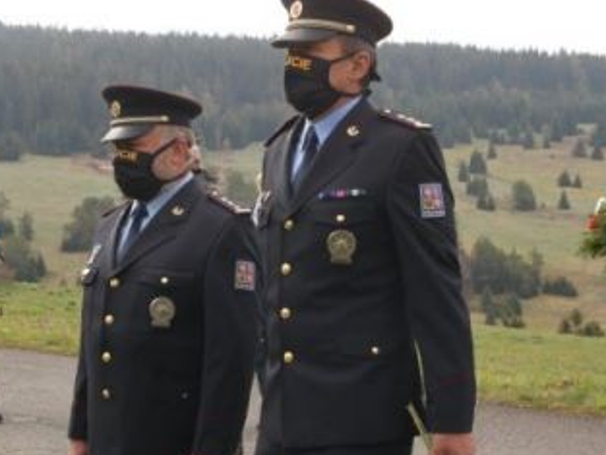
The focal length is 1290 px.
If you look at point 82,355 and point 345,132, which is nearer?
point 345,132

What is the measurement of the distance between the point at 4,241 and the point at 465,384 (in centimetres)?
7012

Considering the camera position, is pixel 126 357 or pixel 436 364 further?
pixel 126 357

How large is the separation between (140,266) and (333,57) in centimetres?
114

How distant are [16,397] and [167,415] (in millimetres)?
8159

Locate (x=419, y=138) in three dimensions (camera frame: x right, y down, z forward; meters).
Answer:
(0.38, -0.29, 4.24)

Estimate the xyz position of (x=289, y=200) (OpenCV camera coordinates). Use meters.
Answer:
(-0.05, -0.09, 4.34)

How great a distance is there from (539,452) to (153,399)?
5.56 m

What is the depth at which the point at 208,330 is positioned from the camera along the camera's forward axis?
4.69 meters

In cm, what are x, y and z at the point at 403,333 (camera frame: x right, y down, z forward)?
(32, 34, 418)

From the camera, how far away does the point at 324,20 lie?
4.32 m

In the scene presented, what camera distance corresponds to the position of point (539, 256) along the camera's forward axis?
79.6 metres

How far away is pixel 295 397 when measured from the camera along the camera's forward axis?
417 centimetres

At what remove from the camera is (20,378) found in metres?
13.9

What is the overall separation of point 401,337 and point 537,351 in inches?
701

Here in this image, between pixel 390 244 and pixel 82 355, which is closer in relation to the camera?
pixel 390 244

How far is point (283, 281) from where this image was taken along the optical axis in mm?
4287

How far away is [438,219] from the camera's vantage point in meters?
4.13

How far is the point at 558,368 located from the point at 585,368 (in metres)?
1.17

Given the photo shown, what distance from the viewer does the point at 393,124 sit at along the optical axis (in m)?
4.29

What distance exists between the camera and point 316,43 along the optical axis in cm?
431
